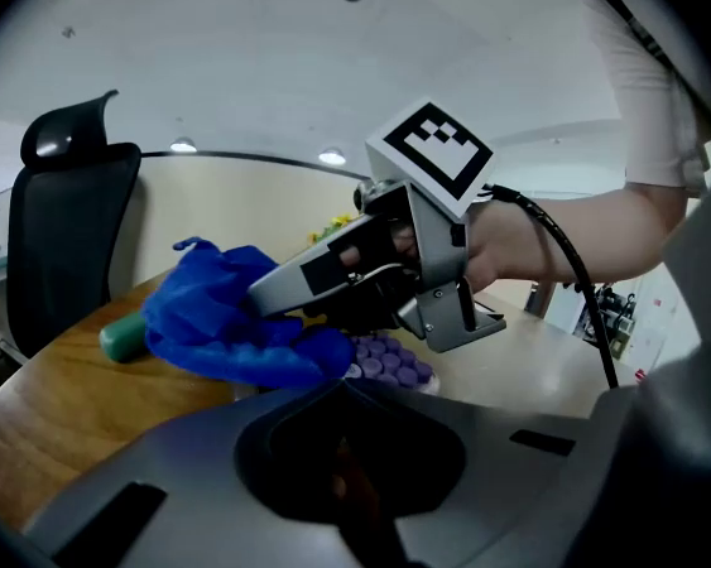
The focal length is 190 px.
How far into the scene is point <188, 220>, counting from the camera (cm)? 34.7
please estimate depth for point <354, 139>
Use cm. 358.0
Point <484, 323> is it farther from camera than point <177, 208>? nope
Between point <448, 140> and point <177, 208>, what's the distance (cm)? 54.0
